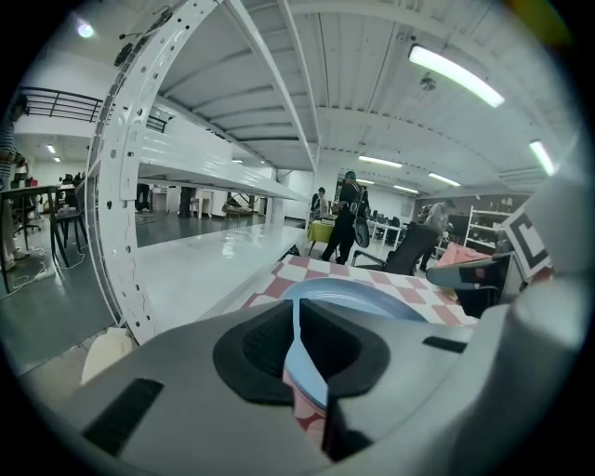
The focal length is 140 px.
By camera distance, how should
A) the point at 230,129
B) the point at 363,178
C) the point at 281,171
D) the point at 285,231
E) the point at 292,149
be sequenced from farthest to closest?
the point at 363,178
the point at 281,171
the point at 285,231
the point at 292,149
the point at 230,129

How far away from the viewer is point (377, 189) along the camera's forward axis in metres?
4.911

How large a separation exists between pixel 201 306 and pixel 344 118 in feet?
10.415

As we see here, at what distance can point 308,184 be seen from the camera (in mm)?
5241

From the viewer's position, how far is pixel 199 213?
307.7 centimetres

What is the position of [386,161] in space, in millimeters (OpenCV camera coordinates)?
(2408, -1914, 3103)

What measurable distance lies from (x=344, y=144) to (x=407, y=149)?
1696 mm

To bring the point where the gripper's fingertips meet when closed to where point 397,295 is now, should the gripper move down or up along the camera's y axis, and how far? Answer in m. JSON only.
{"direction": "down", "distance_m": 0.113}

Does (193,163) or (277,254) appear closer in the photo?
(193,163)

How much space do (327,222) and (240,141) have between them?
2080 mm

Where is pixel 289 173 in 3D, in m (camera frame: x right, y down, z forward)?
(-0.088, -0.878, 1.958)

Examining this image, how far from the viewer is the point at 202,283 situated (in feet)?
1.267

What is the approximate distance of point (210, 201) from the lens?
329.4 cm

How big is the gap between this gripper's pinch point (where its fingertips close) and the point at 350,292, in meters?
0.198

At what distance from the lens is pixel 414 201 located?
4429 mm

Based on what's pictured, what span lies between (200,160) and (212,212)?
394.2 centimetres

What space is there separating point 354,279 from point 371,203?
5.587m

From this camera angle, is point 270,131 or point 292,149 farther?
point 292,149

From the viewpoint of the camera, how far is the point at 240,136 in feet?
3.103

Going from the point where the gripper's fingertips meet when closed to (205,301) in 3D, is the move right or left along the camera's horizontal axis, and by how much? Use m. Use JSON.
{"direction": "left", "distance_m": 0.246}

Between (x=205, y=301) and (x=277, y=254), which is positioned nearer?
(x=205, y=301)

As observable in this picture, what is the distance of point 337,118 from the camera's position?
213.8cm

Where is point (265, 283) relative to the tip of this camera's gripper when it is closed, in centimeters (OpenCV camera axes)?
(-7.8, 6.3, 20.3)

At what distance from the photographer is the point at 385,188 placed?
4.797 m

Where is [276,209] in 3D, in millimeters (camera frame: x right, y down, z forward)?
(-286, -356, 2079)

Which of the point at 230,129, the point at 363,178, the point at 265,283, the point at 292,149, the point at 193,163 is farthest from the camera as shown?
the point at 363,178

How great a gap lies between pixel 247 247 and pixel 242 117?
80.2 centimetres
